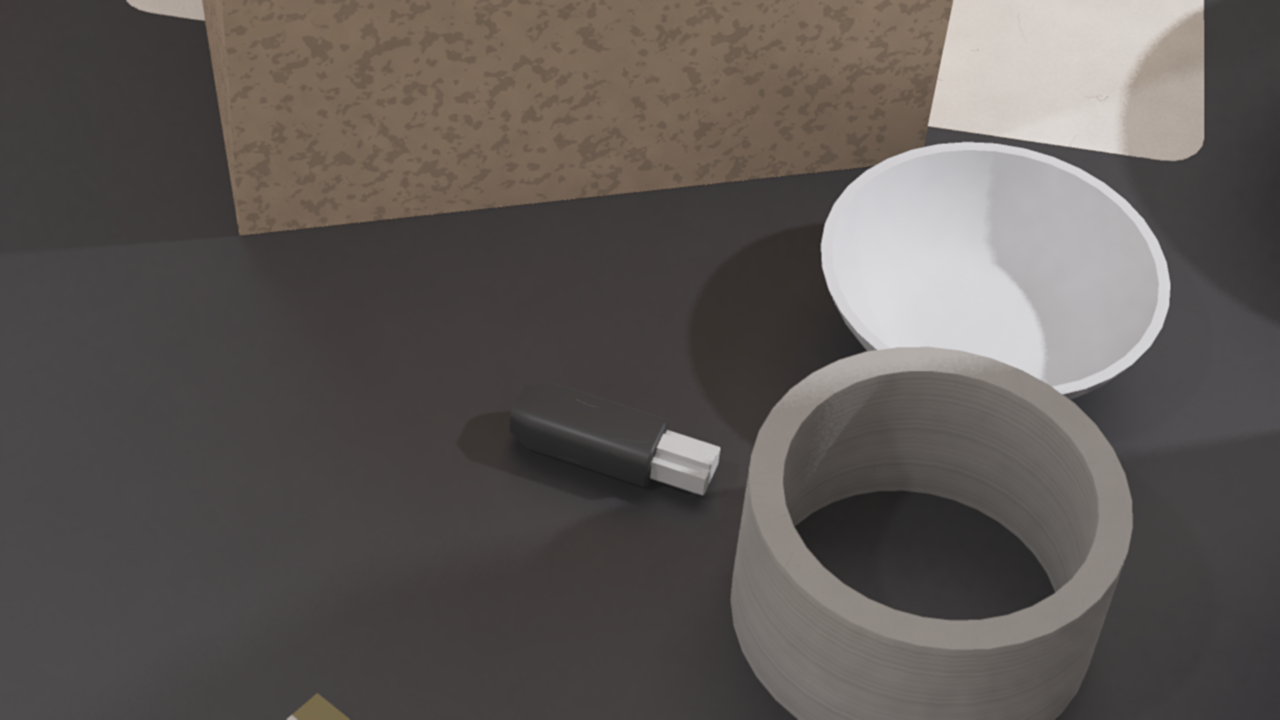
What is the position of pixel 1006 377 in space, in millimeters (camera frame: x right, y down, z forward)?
(91, 4, 642)

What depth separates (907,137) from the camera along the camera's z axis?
2.466 ft

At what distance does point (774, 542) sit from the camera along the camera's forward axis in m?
0.603

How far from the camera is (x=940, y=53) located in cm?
72.8

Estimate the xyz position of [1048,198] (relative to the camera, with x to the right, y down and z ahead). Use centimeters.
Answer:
(11.5, -4.5, 72.6)

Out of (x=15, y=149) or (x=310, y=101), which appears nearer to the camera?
(x=310, y=101)

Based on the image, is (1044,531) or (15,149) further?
(15,149)

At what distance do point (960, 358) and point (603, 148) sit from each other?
136 mm

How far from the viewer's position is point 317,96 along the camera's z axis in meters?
0.690

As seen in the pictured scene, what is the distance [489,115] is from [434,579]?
137 mm

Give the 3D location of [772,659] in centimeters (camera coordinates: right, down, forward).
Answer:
(3.2, 7.2, 62.4)

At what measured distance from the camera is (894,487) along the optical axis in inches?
26.63

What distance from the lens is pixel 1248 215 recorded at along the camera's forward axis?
754 millimetres

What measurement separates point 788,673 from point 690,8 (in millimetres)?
187

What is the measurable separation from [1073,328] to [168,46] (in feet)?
0.921

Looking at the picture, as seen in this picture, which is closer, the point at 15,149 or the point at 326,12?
the point at 326,12

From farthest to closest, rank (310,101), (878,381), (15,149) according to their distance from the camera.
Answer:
(15,149) > (310,101) > (878,381)

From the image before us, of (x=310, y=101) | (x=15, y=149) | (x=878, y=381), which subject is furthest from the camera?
(x=15, y=149)

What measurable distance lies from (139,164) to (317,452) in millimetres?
119

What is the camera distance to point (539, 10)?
2.244ft

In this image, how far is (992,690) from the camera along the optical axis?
601 millimetres

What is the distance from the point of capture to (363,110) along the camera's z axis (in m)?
0.697

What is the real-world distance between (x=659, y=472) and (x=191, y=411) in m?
0.125
